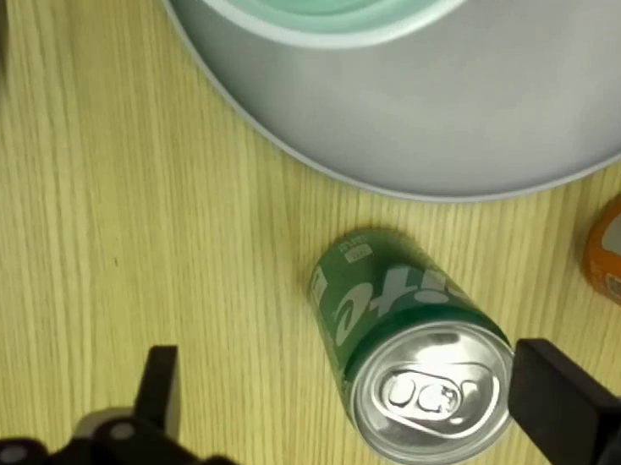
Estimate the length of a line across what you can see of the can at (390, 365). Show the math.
Actual size ≈ 5.5 cm
Edge pixels: (345, 410), (463, 293)
Size in the image = √((463 - 345)² + (410 - 293)²) = 166 px
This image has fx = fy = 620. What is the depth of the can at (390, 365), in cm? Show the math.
Distance = focal length × actual size / size in the image = 620 × 5.5 / 166 = 20.5 cm
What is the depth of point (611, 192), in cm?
27.3
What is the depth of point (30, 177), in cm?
26.4
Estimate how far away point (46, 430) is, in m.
0.308
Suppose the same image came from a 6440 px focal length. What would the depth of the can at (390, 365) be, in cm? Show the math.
Distance = focal length × actual size / size in the image = 6440 × 5.5 / 166 = 213.4 cm
